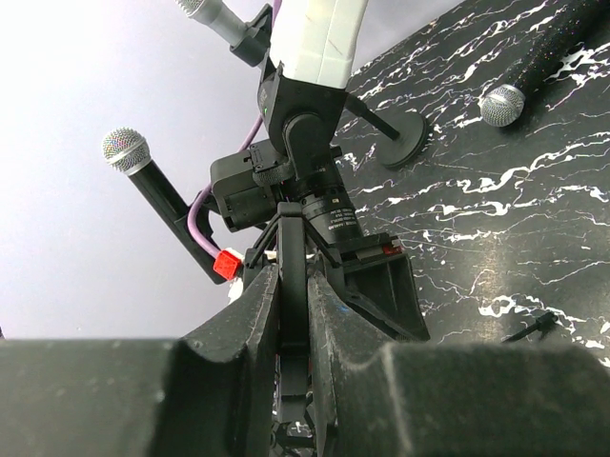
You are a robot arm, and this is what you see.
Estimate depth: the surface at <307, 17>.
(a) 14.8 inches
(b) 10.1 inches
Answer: b
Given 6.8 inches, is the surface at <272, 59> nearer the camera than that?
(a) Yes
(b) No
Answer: b
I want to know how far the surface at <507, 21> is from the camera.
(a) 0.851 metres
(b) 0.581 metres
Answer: b
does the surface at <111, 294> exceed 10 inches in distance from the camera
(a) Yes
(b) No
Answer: a
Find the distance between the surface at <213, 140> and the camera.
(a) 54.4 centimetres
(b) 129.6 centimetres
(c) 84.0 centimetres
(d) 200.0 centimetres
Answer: c
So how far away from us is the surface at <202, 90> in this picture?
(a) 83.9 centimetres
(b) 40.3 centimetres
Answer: a
